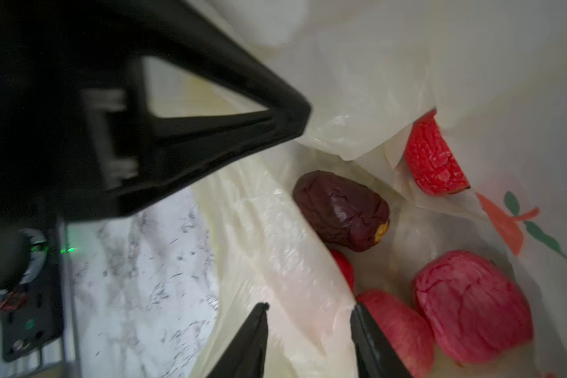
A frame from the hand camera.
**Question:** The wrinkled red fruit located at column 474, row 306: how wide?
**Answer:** about 5.7 cm

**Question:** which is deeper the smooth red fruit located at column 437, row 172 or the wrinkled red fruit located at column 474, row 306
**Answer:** the smooth red fruit

